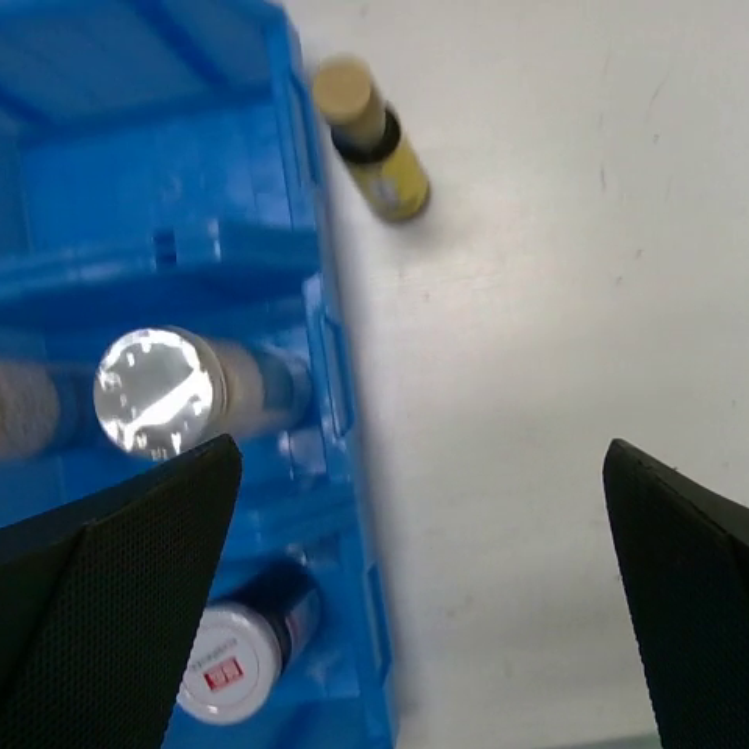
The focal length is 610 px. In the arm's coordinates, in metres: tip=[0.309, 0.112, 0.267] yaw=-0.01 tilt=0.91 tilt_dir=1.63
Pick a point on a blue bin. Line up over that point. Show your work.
Blue bin: pixel (134, 167)
Going straight down, the gripper lands at: (471, 417)
Gap right in the picture ≈ -0.238 m
Gap up in the picture ≈ 0.174 m
Picture right, in the arm's axes = (cos(yaw), sin(yaw)) = (cos(-0.01), sin(-0.01)) = (1.000, -0.010)
Picture up, in the arm's axes = (-sin(yaw), cos(yaw)) = (0.010, 1.000)
Move = gap right · picture right + gap up · picture up = -0.238 · (1.000, -0.010) + 0.174 · (0.010, 1.000) = (-0.236, 0.176) m
New position = tip + move = (0.309, 0.112) + (-0.236, 0.176) = (0.073, 0.288) m
Distance to move = √((-0.236)² + 0.176²) = 0.294 m
Lined up to begin with (within 0.02 m)? 0.294 ≥ 0.02, so no
